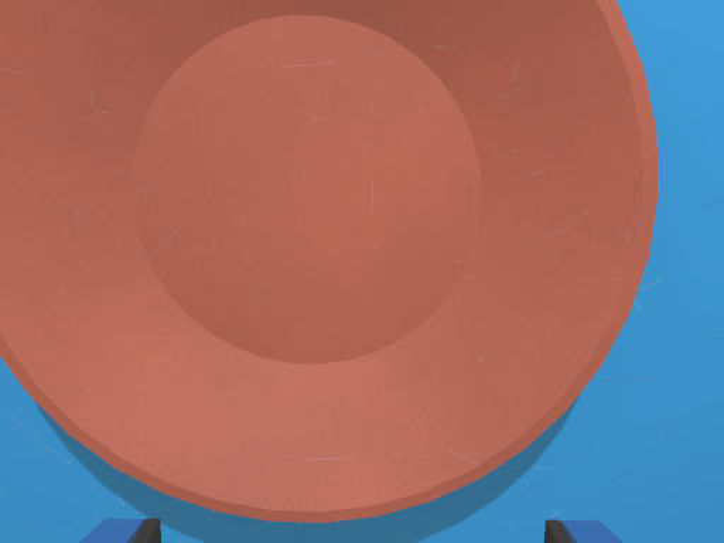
the plate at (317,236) vs pixel (212,27) gripper proximity: plate
left/right shift for pixel (639,508) (cm; use signs: + is right): 7.8
end effector to pixel (639,508) axial (cm): 5.7
